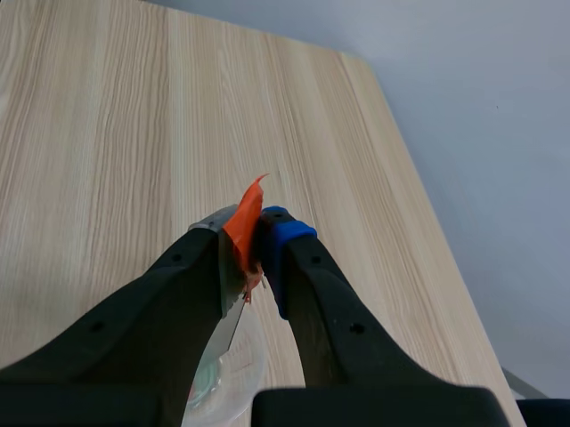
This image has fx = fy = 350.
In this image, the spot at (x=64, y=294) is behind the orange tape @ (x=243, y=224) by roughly 19.5 cm.
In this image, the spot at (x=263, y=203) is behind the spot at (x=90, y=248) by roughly 10.5 cm.
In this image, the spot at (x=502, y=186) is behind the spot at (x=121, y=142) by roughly 38.1 cm.
